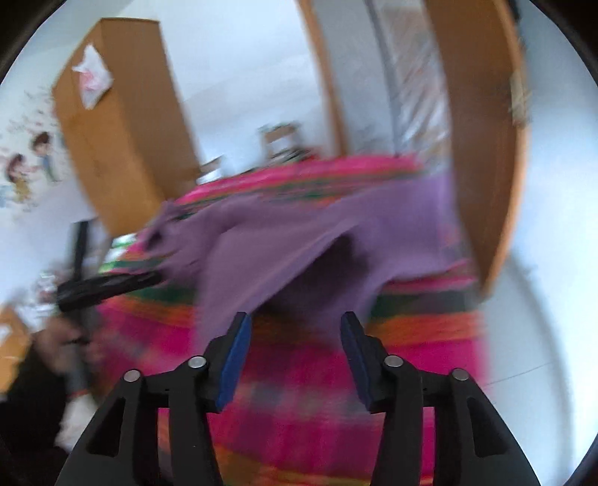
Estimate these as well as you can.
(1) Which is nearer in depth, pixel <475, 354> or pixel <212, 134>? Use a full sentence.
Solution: Of pixel <475, 354> and pixel <212, 134>, nearest the camera position is pixel <475, 354>.
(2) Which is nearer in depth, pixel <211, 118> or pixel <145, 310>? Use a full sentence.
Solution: Of pixel <211, 118> and pixel <145, 310>, nearest the camera position is pixel <145, 310>.
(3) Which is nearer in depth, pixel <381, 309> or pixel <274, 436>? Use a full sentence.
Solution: Of pixel <381, 309> and pixel <274, 436>, nearest the camera position is pixel <274, 436>.
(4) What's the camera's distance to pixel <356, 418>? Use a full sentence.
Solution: The depth at pixel <356, 418> is 147 mm.
